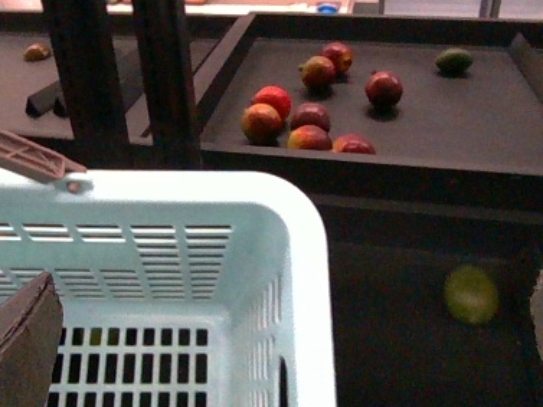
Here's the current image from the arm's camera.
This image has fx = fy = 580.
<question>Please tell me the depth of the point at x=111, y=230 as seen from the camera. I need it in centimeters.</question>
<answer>32.5 centimeters</answer>
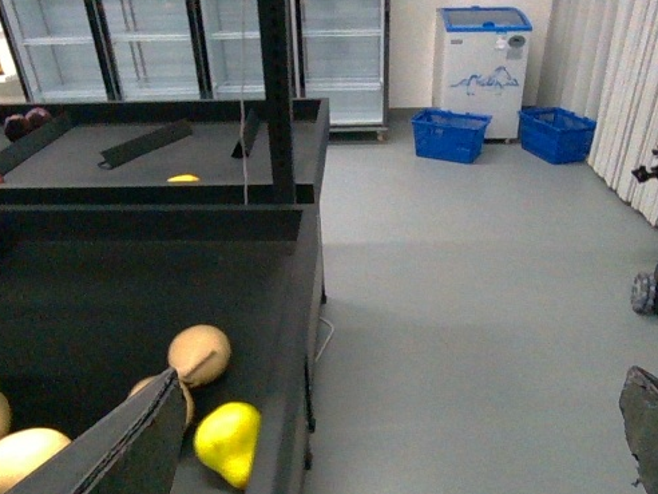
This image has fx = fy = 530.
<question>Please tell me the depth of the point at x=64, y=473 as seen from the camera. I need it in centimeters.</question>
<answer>7.2 centimeters</answer>
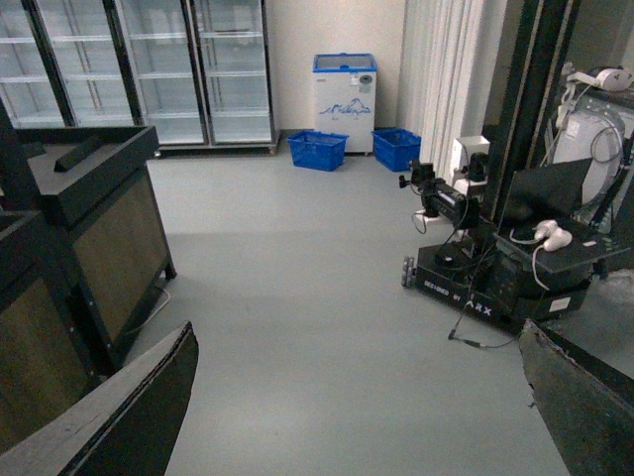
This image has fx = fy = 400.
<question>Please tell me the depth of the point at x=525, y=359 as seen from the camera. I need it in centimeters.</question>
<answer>9.8 centimeters</answer>
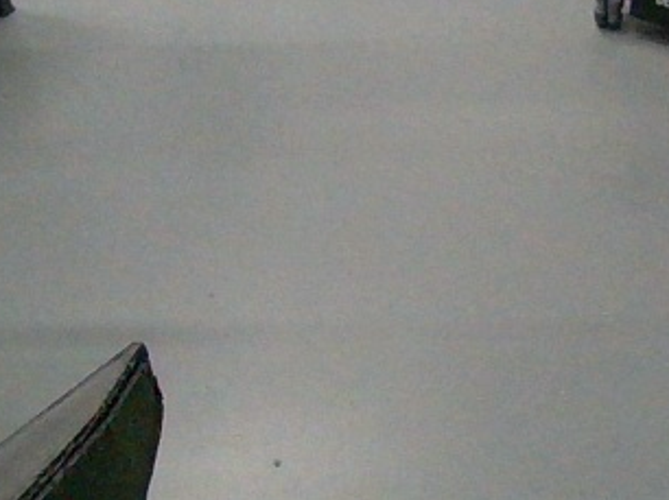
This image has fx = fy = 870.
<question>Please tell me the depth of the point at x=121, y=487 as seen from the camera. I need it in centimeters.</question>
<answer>9.3 centimeters</answer>
